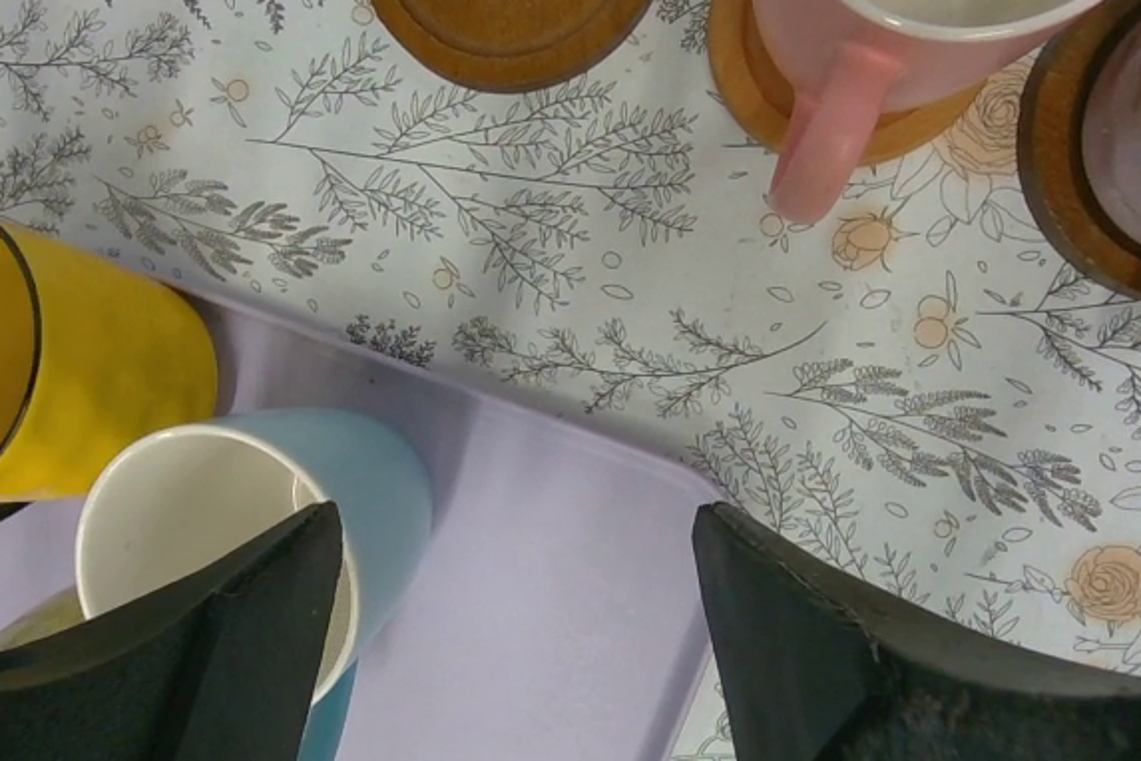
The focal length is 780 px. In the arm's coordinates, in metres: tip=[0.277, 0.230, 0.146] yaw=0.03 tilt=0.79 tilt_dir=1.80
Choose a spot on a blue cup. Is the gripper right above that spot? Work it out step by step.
Blue cup: pixel (188, 493)
Where the gripper would land: (597, 435)
Error right in the picture ≈ -0.115 m
Error up in the picture ≈ -0.011 m
Picture right, in the arm's axes = (cos(yaw), sin(yaw)) = (cos(0.03), sin(0.03)) = (1.000, 0.030)
Picture up, in the arm's axes = (-sin(yaw), cos(yaw)) = (-0.030, 1.000)
Move = error right * picture right + error up * picture up = -0.115 * (1.000, 0.030) + (-0.011) * (-0.030, 1.000) = (-0.115, -0.014) m
New position = tip + move = (0.277, 0.230) + (-0.115, -0.014) = (0.162, 0.216) m
Distance to move = sqrt((-0.115)^2 + (-0.014)^2) = 0.116 m
Lined up (within 0.02 m)? 0.116 >= 0.02, so no
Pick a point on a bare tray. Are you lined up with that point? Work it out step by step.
Bare tray: pixel (524, 692)
Where the gripper would land: (597, 435)
Error right in the picture ≈ -0.027 m
Error up in the picture ≈ -0.100 m
Picture right, in the arm's axes = (cos(yaw), sin(yaw)) = (cos(0.03), sin(0.03)) = (1.000, 0.030)
Picture up, in the arm's axes = (-sin(yaw), cos(yaw)) = (-0.030, 1.000)
Move = error right * picture right + error up * picture up = -0.027 * (1.000, 0.030) + (-0.100) * (-0.030, 1.000) = (-0.024, -0.101) m
New position = tip + move = (0.277, 0.230) + (-0.024, -0.101) = (0.253, 0.129) m
Distance to move = sqrt((-0.024)^2 + (-0.101)^2) = 0.104 m
Lined up (within 0.02 m)? 0.104 >= 0.02, so no
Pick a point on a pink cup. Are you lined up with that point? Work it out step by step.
Pink cup: pixel (879, 24)
Where the gripper would land: (597, 435)
Error right in the picture ≈ 0.069 m
Error up in the picture ≈ 0.097 m
Picture right, in the arm's axes = (cos(yaw), sin(yaw)) = (cos(0.03), sin(0.03)) = (1.000, 0.030)
Picture up, in the arm's axes = (-sin(yaw), cos(yaw)) = (-0.030, 1.000)
Move = error right * picture right + error up * picture up = 0.069 * (1.000, 0.030) + 0.097 * (-0.030, 1.000) = (0.066, 0.099) m
New position = tip + move = (0.277, 0.230) + (0.066, 0.099) = (0.343, 0.329) m
Distance to move = sqrt(0.066^2 + 0.099^2) = 0.119 m
Lined up (within 0.02 m)? 0.119 >= 0.02, so no
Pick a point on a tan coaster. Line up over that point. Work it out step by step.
Tan coaster: pixel (506, 14)
Where the gripper would land: (597, 435)
Error right in the picture ≈ -0.030 m
Error up in the picture ≈ 0.145 m
Picture right, in the arm's axes = (cos(yaw), sin(yaw)) = (cos(0.03), sin(0.03)) = (1.000, 0.030)
Picture up, in the arm's axes = (-sin(yaw), cos(yaw)) = (-0.030, 1.000)
Move = error right * picture right + error up * picture up = -0.030 * (1.000, 0.030) + 0.145 * (-0.030, 1.000) = (-0.034, 0.144) m
New position = tip + move = (0.277, 0.230) + (-0.034, 0.144) = (0.243, 0.374) m
Distance to move = sqrt((-0.034)^2 + 0.144^2) = 0.148 m
Lined up already (within 0.02 m)? 0.148 >= 0.02, so no
